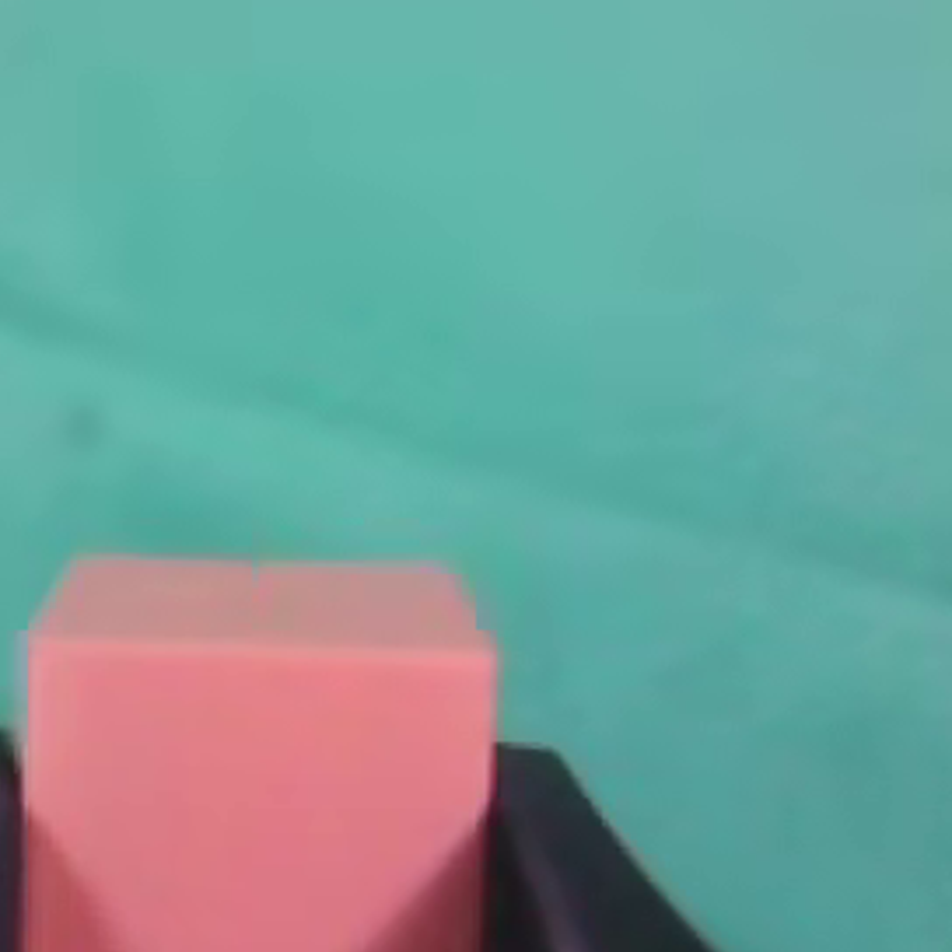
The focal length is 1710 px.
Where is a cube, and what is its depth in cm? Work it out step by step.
Location: (257, 743)
Opposite edges: (26, 828), (481, 843)
Size in the image = √((481 − 26)² + (843 − 828)²) = 455 px
Real size ≈ 2.8 cm
Distance = focal length × real size / size in the image = 1710 × 2.8 / 455 = 10.5 cm
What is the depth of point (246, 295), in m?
0.20
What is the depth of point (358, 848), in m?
0.11
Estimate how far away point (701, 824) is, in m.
0.21
